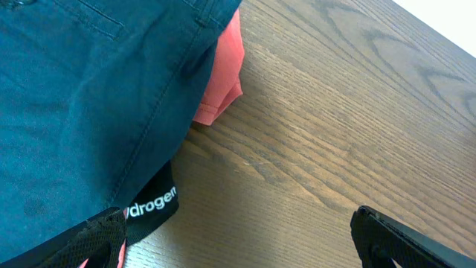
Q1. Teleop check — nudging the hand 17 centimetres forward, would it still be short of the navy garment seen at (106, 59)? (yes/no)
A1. No

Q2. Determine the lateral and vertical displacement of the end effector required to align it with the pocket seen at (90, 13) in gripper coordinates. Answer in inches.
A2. Left: 4.5 inches, up: 2.9 inches

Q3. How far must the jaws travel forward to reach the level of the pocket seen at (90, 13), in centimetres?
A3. 13.5 centimetres

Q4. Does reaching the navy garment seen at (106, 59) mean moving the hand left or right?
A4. Left

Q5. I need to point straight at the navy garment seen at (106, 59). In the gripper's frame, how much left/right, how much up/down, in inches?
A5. Left: 3.9 inches, up: 1.7 inches

